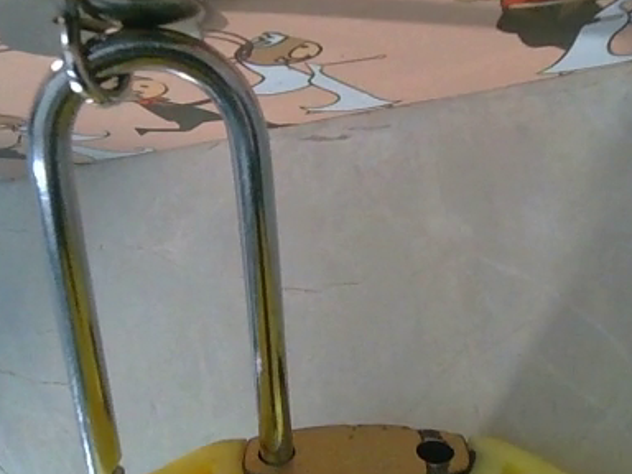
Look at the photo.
<question>Is it the surface at x=456, y=66 or the surface at x=191, y=218 that's closer to the camera?
a: the surface at x=191, y=218
b: the surface at x=456, y=66</question>
<answer>b</answer>
<question>Which is at less depth: the surface at x=293, y=27 or the surface at x=529, y=140?
a: the surface at x=293, y=27
b: the surface at x=529, y=140</question>
<answer>a</answer>
<question>Depth reading at the surface at x=211, y=339?
a: 69 mm
b: 125 mm</question>
<answer>b</answer>
<question>What's the camera's distance to the surface at x=155, y=436?
a: 68 mm
b: 132 mm</question>
<answer>b</answer>
<question>depth from camera for the surface at x=122, y=35
a: 62 mm
b: 33 mm</question>
<answer>a</answer>
